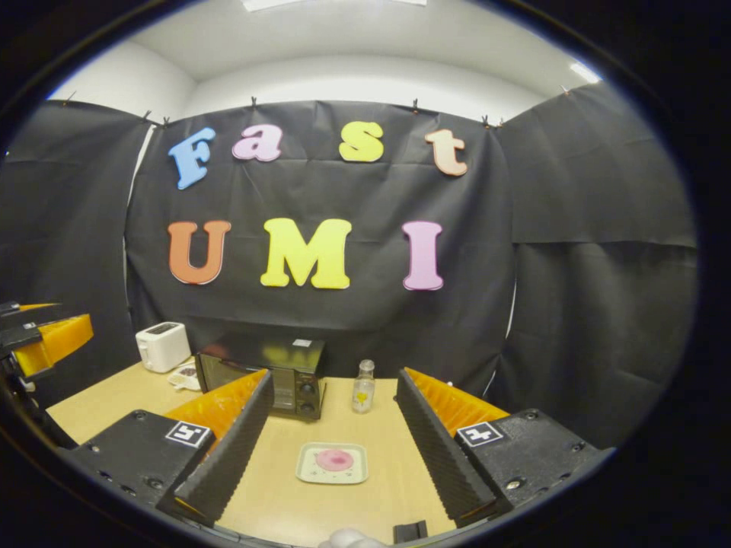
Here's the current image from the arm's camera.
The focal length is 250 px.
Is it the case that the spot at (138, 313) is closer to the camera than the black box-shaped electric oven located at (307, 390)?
No.
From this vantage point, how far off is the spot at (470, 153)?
101.6 cm.
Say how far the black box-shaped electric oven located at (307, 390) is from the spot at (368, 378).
18.2 cm.
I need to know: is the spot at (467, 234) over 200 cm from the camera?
No.
